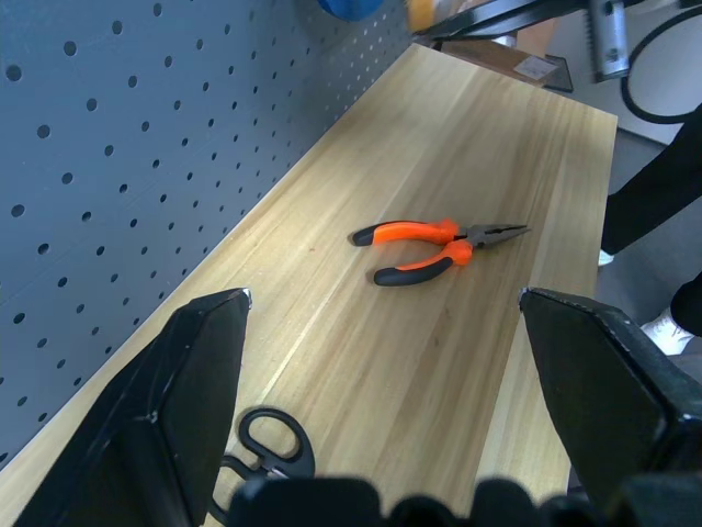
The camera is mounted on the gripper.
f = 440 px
Given the pliers seen at (460, 253) and point (42, 343), return the one closer to the camera. Reply in plain English.

It's point (42, 343).

More than 10 cm between the camera and point (208, 82)? Write 1 for yes and 0 for no.

1

Please determine whether point (146, 430) is closer to the camera than point (105, 56). Write 1 for yes and 0 for no.

1

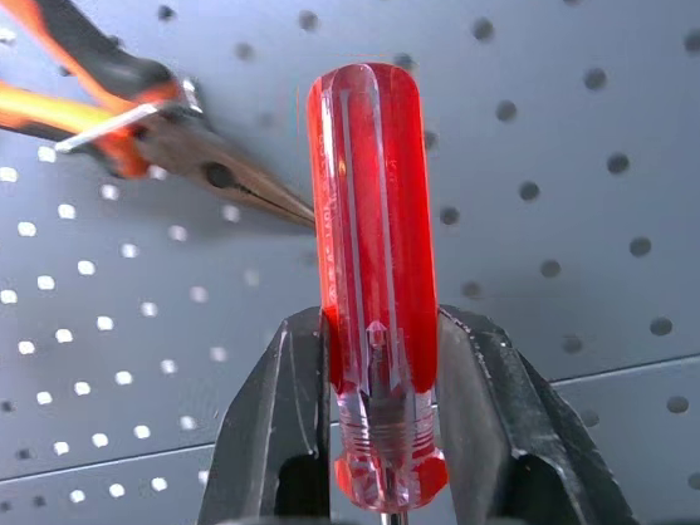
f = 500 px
Given the screwdriver seen at (370, 278) and point (689, 333), return the one closer to the camera. Reply in plain English.

It's the screwdriver seen at (370, 278).

More than 20 cm between the camera and point (143, 150)? Write 1 for yes and 0 for no.

0

Please determine whether point (321, 376) is closer to the camera than point (342, 359). Write 1 for yes and 0 for no.

1

